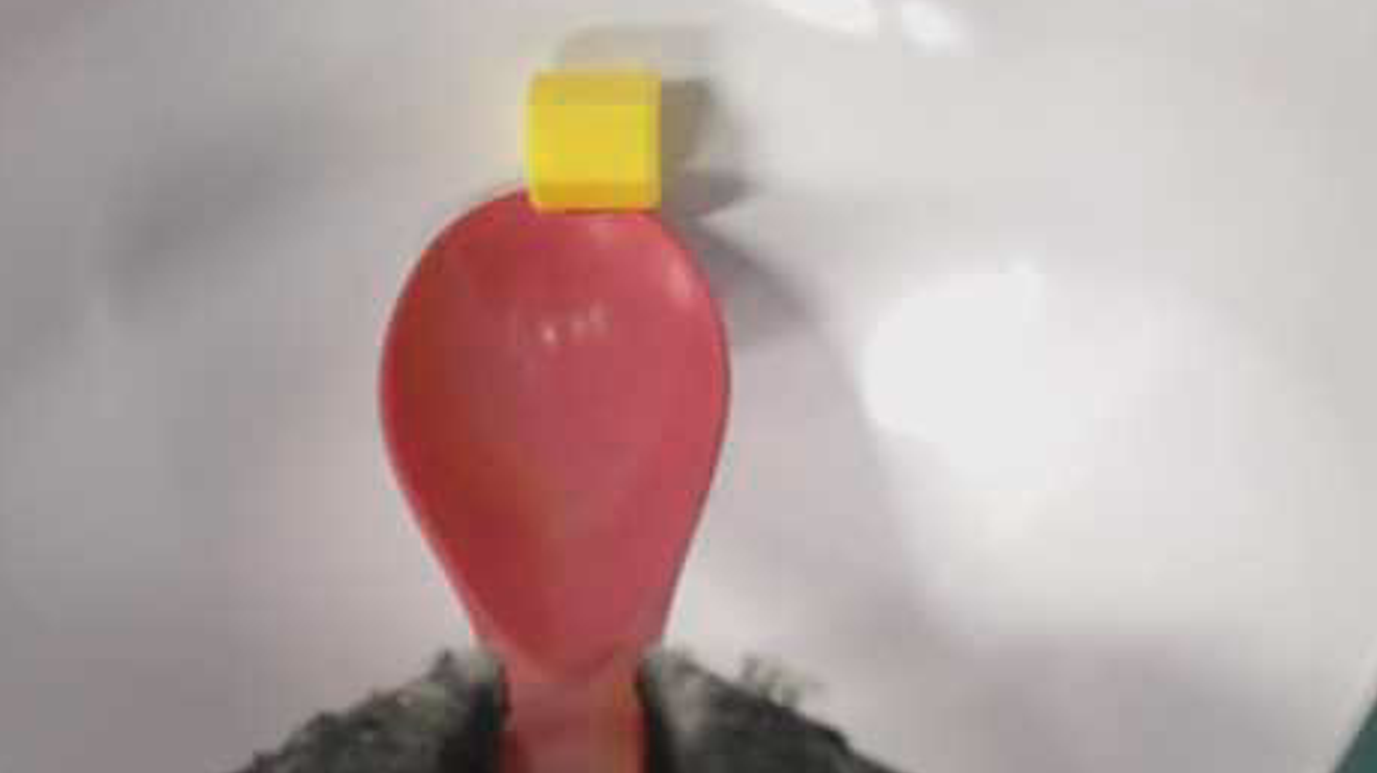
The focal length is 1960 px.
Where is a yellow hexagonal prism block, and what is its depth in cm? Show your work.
Position in the image: (590, 136)
Edges: (593, 67), (593, 212)
Apparent span = 212 - 67 = 145 px
True span ≈ 1.5 cm
Distance from the camera = focal length × true span / apparent span = 1960 × 1.5 / 145 = 20.3 cm
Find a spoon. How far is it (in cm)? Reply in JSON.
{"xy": [557, 440], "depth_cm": 18.6}
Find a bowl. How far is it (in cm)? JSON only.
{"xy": [1156, 621], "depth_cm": 19.7}
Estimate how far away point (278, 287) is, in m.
0.22
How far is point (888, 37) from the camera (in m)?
0.21
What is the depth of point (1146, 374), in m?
0.20
